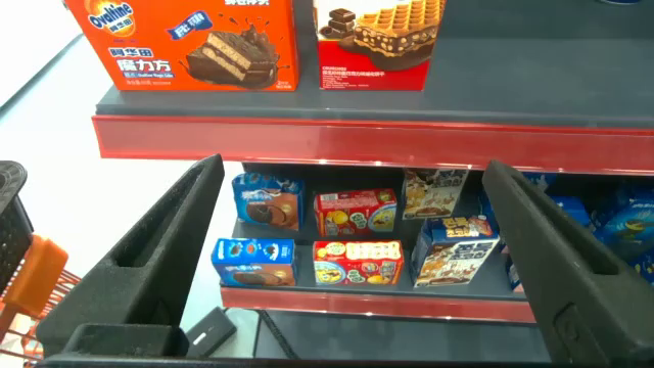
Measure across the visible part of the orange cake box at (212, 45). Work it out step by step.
Real span ~ 17.3 cm
Edge pixels: (92, 45), (295, 45)
Apparent span = 295 - 92 = 203 px
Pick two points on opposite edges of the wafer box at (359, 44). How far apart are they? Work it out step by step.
Real span ~ 9.2 cm
Edge pixels: (318, 44), (433, 44)
Apparent span = 433 - 318 = 115 px
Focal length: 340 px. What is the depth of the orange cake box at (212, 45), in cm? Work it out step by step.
Depth = focal length * real span / apparent span = 340 * 17.3 / 203 = 29.0 cm
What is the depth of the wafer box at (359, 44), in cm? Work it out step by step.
Depth = focal length * real span / apparent span = 340 * 9.2 / 115 = 27.2 cm
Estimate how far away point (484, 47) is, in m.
0.362
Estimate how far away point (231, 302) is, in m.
0.622
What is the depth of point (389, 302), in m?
0.600
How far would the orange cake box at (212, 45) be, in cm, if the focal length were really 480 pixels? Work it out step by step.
Depth = focal length * real span / apparent span = 480 * 17.3 / 203 = 40.9 cm
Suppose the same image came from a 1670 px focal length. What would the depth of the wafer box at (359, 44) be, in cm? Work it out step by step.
Depth = focal length * real span / apparent span = 1670 * 9.2 / 115 = 133.6 cm
